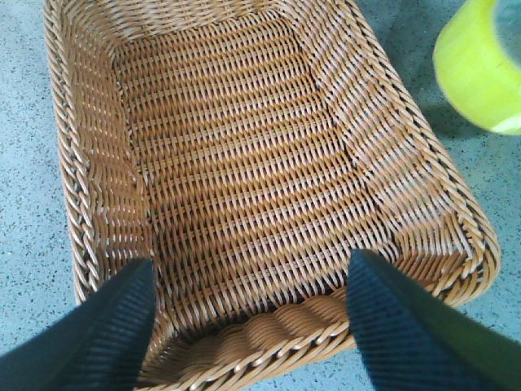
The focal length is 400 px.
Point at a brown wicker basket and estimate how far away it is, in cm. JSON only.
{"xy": [245, 163], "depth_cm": 32.1}
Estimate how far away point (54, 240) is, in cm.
30.5
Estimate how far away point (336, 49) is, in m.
0.33
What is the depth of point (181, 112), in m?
0.34
